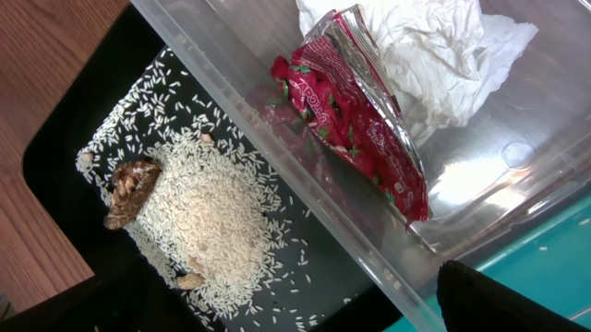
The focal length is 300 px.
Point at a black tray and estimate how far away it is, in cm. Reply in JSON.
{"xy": [132, 45], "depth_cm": 22.7}
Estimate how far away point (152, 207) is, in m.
0.258
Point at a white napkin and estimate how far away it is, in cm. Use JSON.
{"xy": [450, 47], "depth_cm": 16.3}
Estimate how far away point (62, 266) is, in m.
0.299
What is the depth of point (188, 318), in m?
0.261
